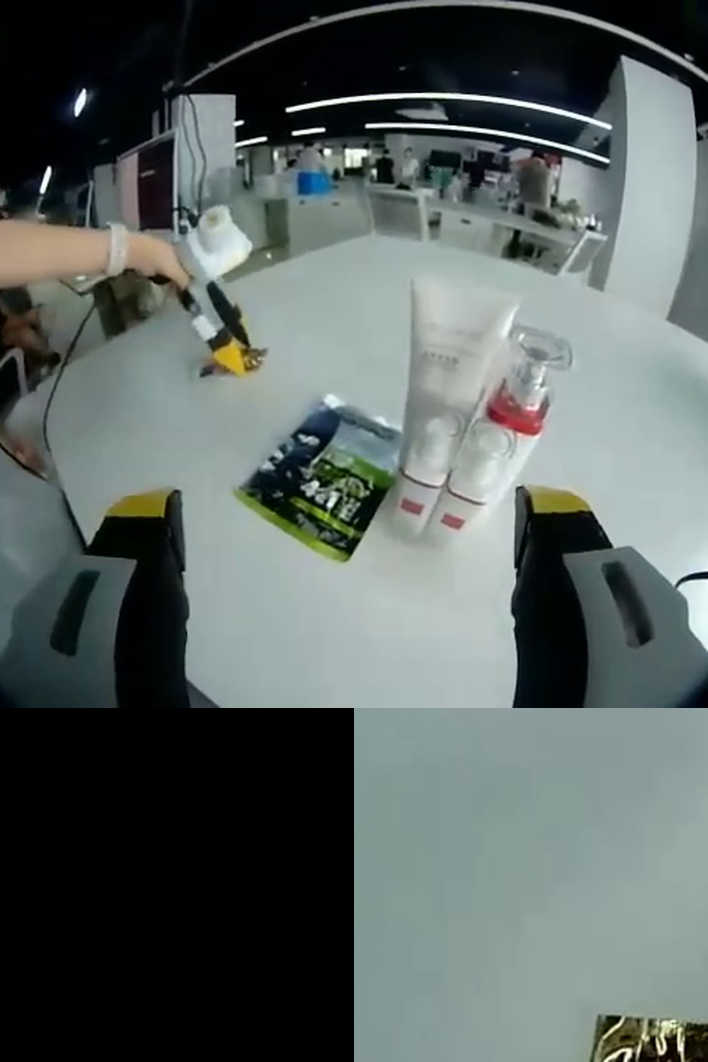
1. Which of the two, the point at x=502, y=967 or the round white table located at x=546, y=820, is further from the camera? Format: JSON
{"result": "round white table located at x=546, y=820"}
2. Can you tell how far the point at x=588, y=1025 is from the camera in cm? A rough figure will do. Format: JSON
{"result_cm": 14}
3. Need the closer of the point at x=373, y=770 and the point at x=452, y=1005 to the camera. Format: JSON
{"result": "point at x=452, y=1005"}
